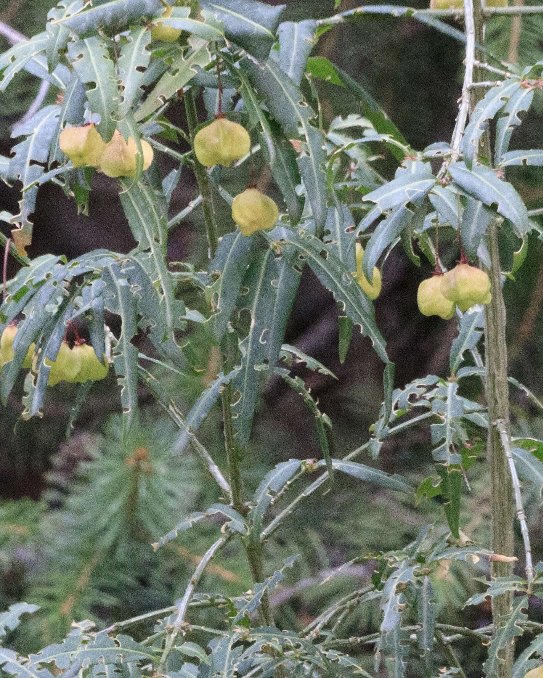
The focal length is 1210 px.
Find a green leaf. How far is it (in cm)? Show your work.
Position in the image: (253, 340)
Opposite edges: (239, 446), (265, 251)
Size in pixels = √((265 − 239)² + (446 − 251)²) = 197 px
Actual size ≈ 5.8 cm
Depth = focal length × actual size / size in pixels = 1210 × 5.8 / 197 = 35.6 cm
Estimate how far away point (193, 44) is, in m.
0.323
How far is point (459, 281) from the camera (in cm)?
34.6
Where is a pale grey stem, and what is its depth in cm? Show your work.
Position in the image: (517, 500)
Opposite edges: (499, 419), (531, 587)
Size in pixels = √((531 − 499)² + (587 − 419)²) = 171 px
Actual size ≈ 5.1 cm
Depth = focal length × actual size / size in pixels = 1210 × 5.1 / 171 = 36.1 cm
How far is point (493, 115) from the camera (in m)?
0.338
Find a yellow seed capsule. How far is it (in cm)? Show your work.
Position in the image: (221, 143)
Opposite edges: (194, 150), (248, 135)
Size in pixels = √((248 − 194)² + (150 − 135)²) = 56 px
Actual size ≈ 1.6 cm
Depth = focal length × actual size / size in pixels = 1210 × 1.6 / 56 = 34.6 cm
